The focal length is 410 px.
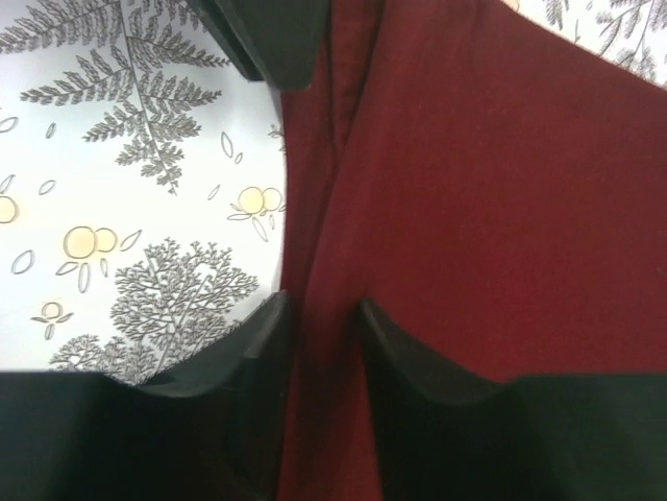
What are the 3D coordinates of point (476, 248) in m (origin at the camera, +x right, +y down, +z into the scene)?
(0.062, -0.002, 0.166)

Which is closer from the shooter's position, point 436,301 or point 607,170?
point 436,301

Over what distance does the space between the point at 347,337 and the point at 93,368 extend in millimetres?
90

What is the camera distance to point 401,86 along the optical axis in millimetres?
154

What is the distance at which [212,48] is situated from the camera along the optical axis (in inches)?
5.72

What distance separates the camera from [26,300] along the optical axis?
0.436ft

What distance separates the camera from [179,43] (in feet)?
0.47

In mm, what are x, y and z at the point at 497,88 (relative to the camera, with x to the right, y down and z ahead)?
(71, -69, 168)

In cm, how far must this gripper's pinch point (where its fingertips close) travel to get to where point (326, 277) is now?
1.0

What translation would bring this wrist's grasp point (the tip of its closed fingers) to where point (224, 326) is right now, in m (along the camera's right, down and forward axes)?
(-0.037, 0.009, 0.005)

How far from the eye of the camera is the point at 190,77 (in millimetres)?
144

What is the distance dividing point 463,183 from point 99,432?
0.16 meters

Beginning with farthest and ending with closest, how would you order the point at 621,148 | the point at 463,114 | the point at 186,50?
1. the point at 621,148
2. the point at 463,114
3. the point at 186,50

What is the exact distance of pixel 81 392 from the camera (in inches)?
1.28

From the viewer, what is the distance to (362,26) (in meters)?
0.15

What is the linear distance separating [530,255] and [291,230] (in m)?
0.10

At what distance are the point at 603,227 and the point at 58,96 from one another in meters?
0.22

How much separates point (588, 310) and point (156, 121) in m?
0.20

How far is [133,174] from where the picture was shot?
14.0 cm

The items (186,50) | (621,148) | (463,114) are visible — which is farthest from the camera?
(621,148)

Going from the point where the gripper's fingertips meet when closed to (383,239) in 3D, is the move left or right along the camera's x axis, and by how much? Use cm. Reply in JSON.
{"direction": "right", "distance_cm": 2.3}

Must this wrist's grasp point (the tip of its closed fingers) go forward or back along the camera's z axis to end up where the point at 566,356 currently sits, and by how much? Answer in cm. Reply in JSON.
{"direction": "forward", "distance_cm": 3.0}

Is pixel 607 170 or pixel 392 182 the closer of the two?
pixel 392 182

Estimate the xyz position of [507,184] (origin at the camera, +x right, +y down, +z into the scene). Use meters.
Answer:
(0.076, -0.029, 0.169)

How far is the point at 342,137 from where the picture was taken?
15.2 centimetres

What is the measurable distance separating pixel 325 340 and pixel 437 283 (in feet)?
0.16
